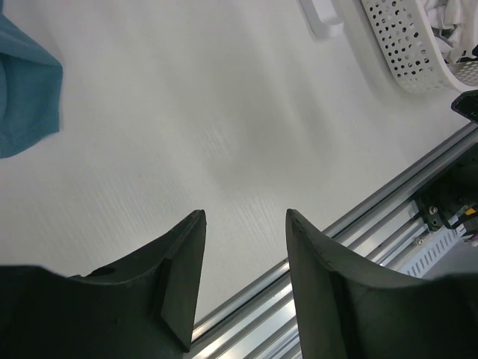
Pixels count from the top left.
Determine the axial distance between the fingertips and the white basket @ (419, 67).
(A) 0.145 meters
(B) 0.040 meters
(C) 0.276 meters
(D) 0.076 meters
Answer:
(C) 0.276 meters
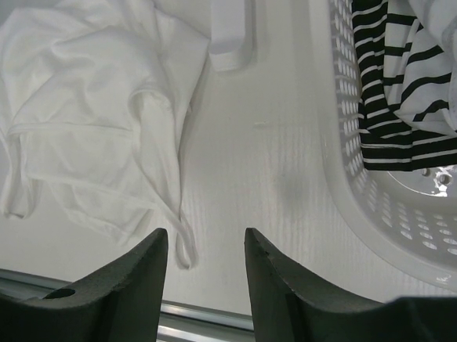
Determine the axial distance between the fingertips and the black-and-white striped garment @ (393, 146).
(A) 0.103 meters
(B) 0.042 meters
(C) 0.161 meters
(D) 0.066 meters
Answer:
(D) 0.066 meters
